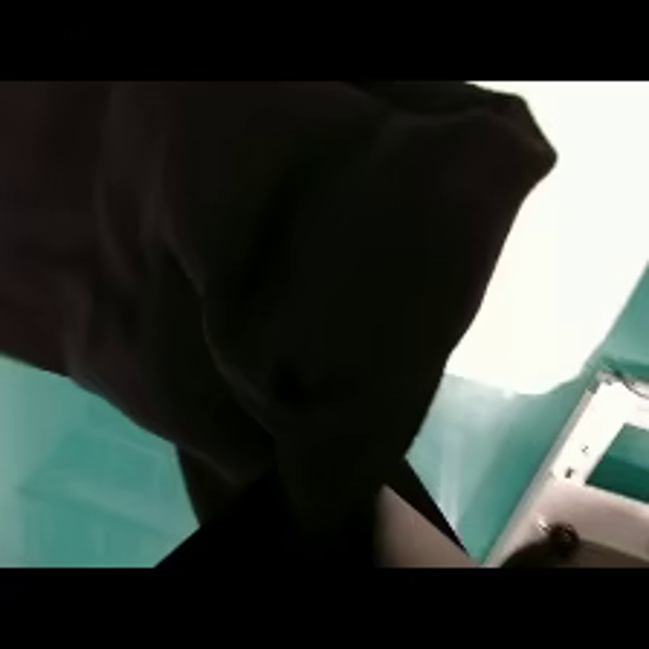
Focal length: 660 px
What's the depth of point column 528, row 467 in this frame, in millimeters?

467 millimeters

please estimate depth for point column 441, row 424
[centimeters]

46.4 centimeters

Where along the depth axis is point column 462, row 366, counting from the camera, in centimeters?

43.5 centimeters

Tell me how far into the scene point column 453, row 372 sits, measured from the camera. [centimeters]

44.1 centimeters

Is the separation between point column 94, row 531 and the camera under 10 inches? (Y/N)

N

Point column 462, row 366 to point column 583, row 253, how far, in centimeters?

10.0 centimeters

